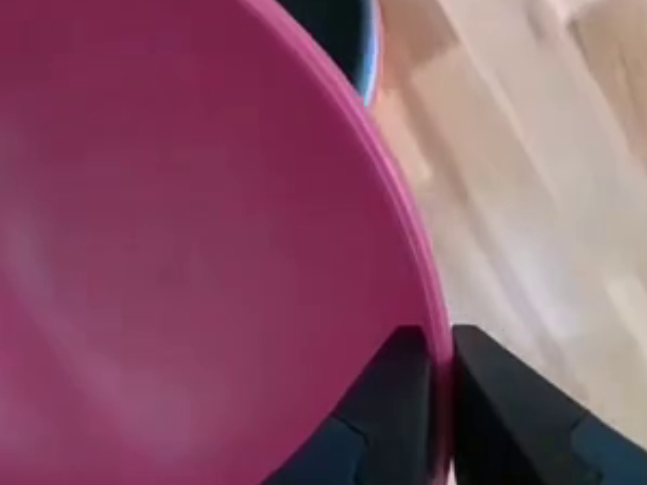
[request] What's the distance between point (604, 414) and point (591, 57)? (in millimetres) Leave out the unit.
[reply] 179
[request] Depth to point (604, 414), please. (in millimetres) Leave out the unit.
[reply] 352
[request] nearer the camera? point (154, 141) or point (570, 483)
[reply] point (570, 483)
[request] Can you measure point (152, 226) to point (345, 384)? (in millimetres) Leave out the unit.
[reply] 50
